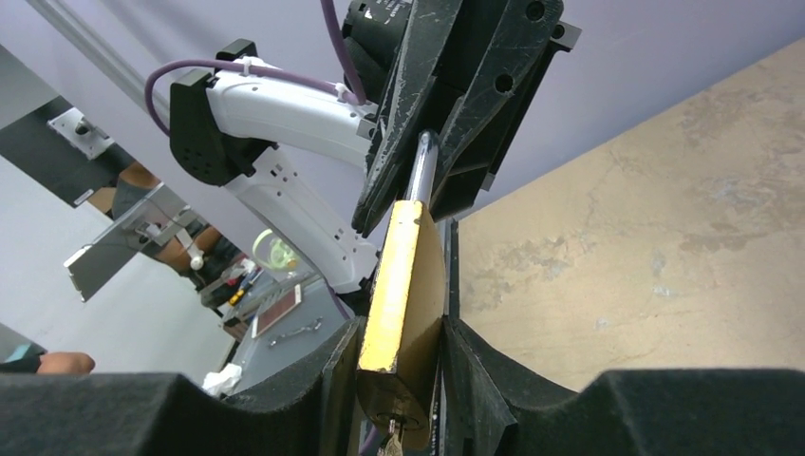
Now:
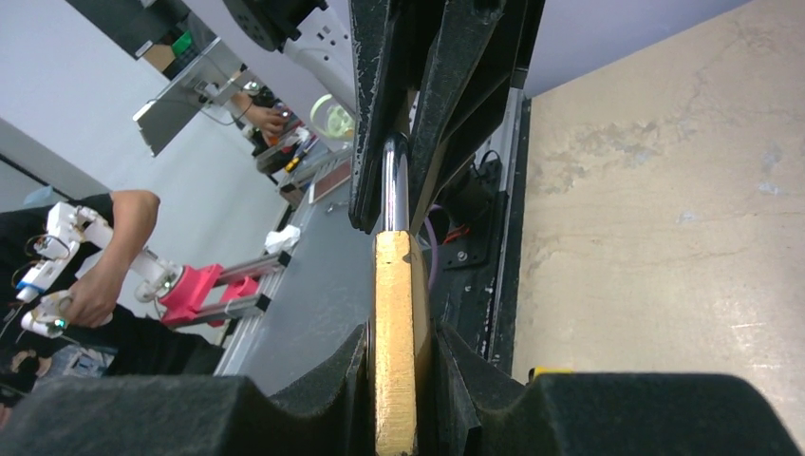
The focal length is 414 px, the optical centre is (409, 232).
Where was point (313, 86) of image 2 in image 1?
[255, 223]
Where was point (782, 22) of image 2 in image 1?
[642, 152]
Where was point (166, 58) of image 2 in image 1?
[111, 200]
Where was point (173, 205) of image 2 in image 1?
[105, 350]
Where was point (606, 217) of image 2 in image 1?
[533, 329]
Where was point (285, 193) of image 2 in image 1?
[229, 327]
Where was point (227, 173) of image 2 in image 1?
[169, 309]
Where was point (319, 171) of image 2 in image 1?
[263, 303]
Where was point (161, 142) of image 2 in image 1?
[94, 286]
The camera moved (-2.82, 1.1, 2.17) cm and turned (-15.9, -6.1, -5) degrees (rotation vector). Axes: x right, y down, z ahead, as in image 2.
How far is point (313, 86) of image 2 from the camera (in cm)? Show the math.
Same point in image 1: (255, 223)
Lens distortion: small
Corrected for the turn = (255, 223) rotated by (15.9, 6.1, 5) degrees = (304, 95)
Parallax in x = 304 - 313 = -9 px, too small to triangulate
Depth by eye: about 100.2 cm
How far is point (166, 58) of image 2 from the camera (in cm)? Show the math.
Same point in image 1: (111, 200)
Lens distortion: small
Corrected for the turn = (111, 200) rotated by (15.9, 6.1, 5) degrees = (165, 60)
Parallax in y = 60 - 58 = 2 px, too small to triangulate
Depth by eye: about 260.4 cm
